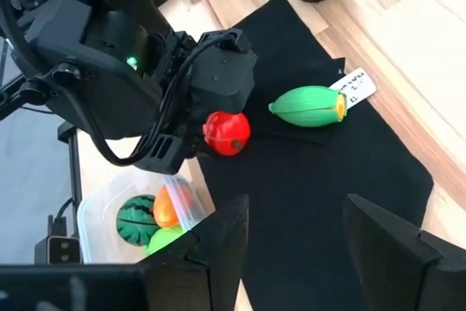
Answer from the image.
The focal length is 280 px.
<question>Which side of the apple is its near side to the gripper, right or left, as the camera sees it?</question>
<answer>right</answer>
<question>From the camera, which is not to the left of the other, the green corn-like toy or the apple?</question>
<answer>the green corn-like toy</answer>
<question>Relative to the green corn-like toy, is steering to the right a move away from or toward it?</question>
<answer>toward</answer>
